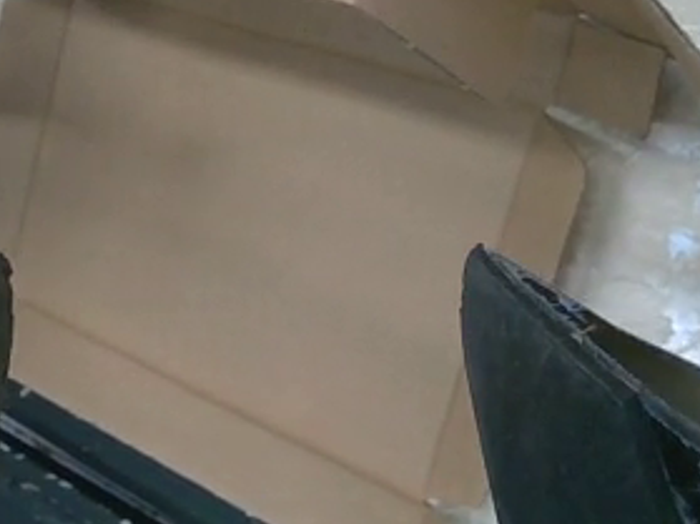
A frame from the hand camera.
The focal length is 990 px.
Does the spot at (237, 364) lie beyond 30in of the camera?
no
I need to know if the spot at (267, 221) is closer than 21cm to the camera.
no
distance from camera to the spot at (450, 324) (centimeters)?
Roughly 32.2cm.
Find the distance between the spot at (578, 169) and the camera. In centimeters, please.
Its depth is about 30.1cm.
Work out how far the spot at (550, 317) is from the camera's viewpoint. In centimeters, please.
It's about 11.6cm away.
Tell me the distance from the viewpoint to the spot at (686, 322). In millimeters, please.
Somewhere near 293mm.
